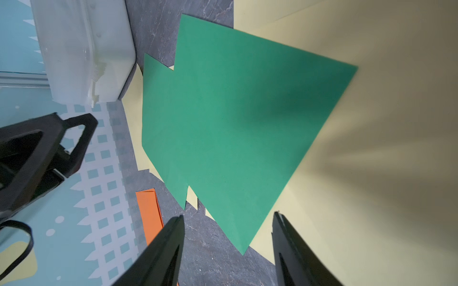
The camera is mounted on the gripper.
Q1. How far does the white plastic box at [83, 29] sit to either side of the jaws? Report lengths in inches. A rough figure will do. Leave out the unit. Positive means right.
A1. -9

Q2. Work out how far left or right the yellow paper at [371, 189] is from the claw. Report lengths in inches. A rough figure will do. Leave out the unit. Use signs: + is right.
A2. +3

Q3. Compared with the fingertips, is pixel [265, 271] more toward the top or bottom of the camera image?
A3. bottom

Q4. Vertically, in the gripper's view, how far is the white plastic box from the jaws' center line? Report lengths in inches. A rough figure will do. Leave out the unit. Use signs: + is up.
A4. +5

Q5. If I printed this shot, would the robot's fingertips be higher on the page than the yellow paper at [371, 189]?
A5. no

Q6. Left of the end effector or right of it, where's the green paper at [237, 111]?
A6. right

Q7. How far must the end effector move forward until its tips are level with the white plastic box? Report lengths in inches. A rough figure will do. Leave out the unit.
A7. 10

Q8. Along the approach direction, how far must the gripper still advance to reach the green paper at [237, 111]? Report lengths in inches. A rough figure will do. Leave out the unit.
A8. 3

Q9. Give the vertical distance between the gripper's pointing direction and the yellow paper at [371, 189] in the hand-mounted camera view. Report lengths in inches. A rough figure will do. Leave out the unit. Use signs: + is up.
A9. +1

